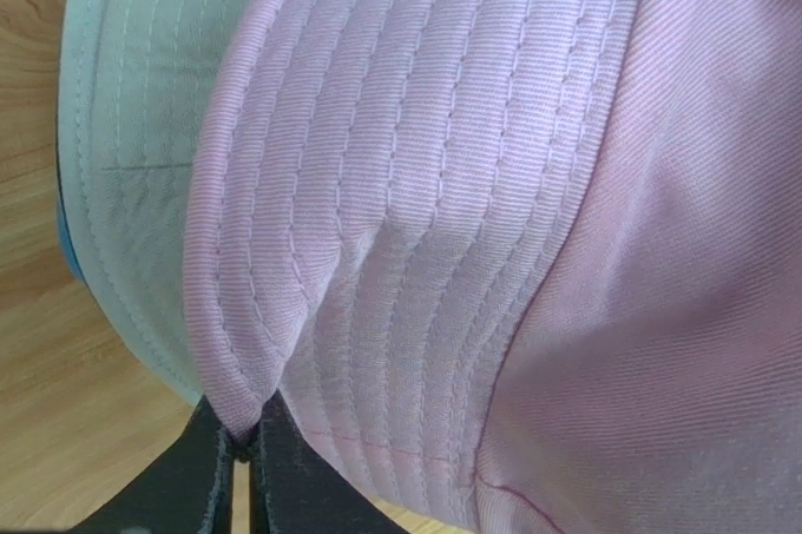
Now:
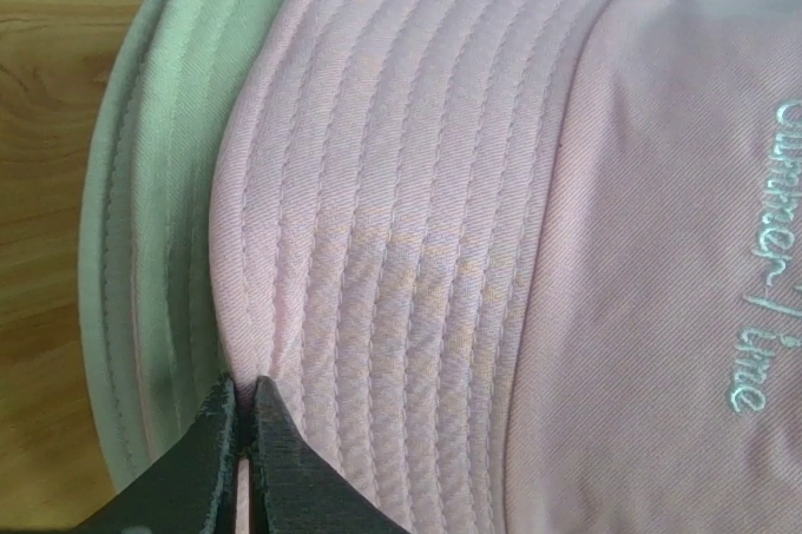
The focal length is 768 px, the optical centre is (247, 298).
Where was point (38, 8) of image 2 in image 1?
out of view
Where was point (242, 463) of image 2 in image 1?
on the gripper
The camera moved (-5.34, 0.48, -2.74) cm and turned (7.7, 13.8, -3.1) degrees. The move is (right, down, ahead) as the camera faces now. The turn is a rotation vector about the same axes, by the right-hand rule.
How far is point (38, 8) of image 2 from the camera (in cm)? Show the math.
Match in image 1: out of view, so can't triangulate
Depth by eye ~ 30.4 cm
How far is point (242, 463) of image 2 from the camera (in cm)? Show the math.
Match in image 1: it moves with the camera, so can't triangulate
Depth by eye ~ 11.5 cm
